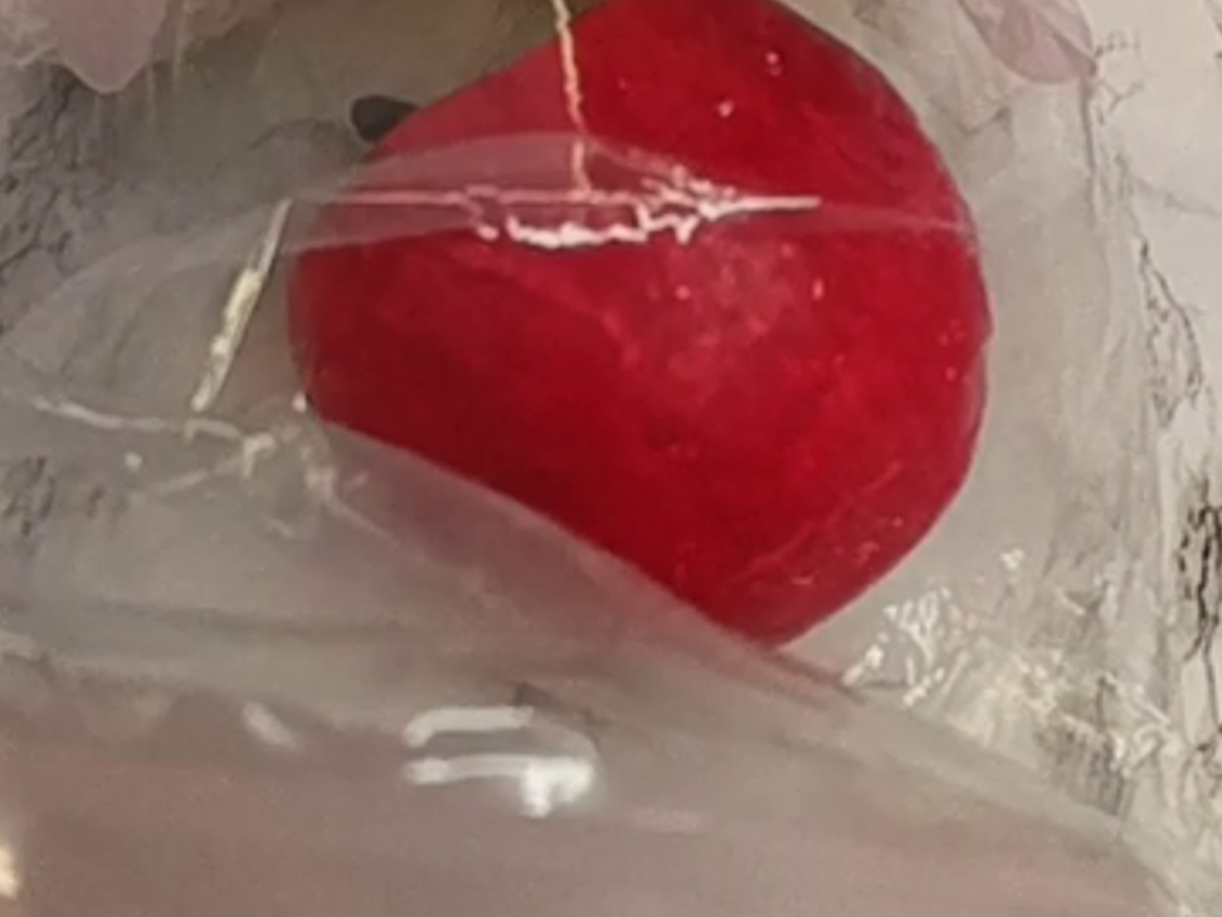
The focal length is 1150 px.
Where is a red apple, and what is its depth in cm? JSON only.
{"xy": [697, 324], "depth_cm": 9.6}
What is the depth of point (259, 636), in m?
0.145
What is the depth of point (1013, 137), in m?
0.201
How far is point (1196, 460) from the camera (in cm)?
17.3
